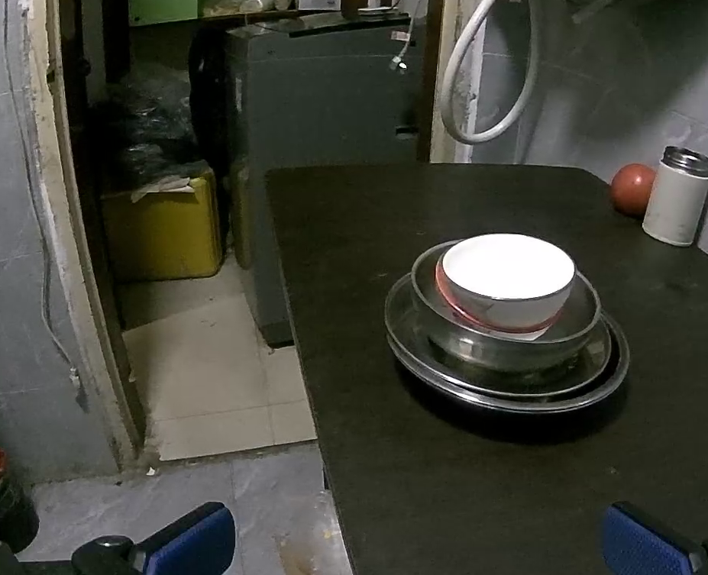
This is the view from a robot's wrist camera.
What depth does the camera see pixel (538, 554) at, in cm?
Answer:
~25.5 cm
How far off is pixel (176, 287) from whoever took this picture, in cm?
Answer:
~195.3 cm
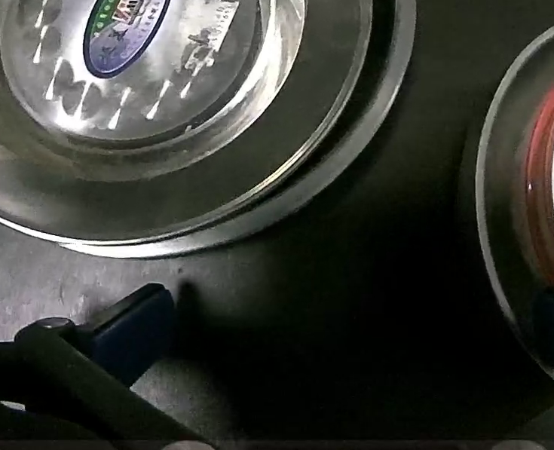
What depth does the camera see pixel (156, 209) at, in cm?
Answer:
~15.9 cm
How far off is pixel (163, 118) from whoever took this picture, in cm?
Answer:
~18.1 cm
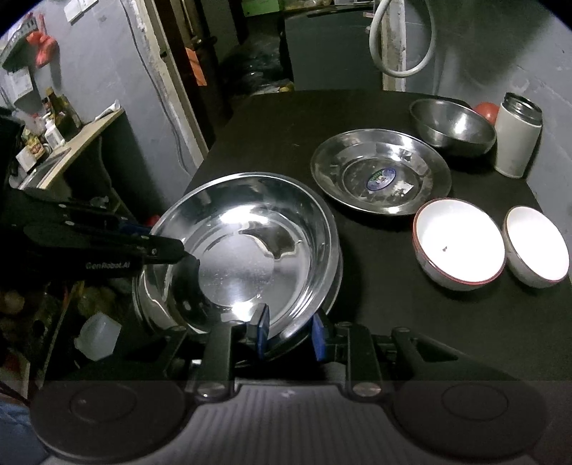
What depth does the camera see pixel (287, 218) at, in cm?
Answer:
~21.4 cm
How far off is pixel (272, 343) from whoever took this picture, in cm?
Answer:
~14.0 cm
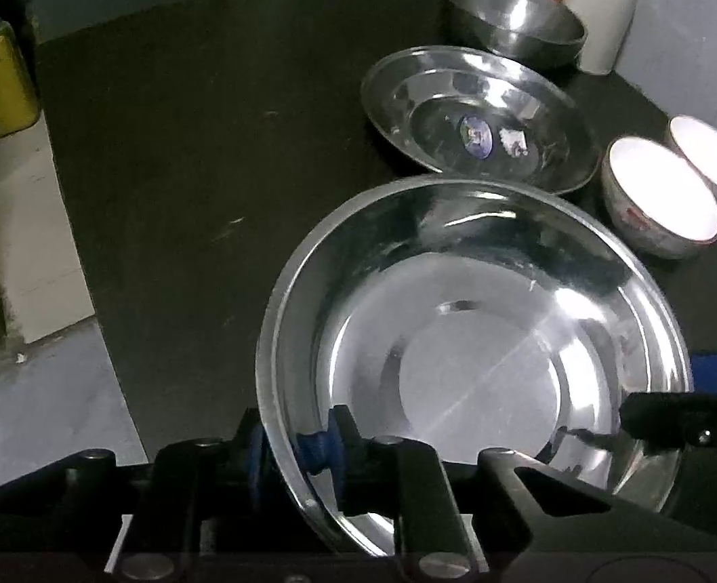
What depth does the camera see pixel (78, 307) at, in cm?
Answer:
~104.5 cm
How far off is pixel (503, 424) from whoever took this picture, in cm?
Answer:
~18.8 cm
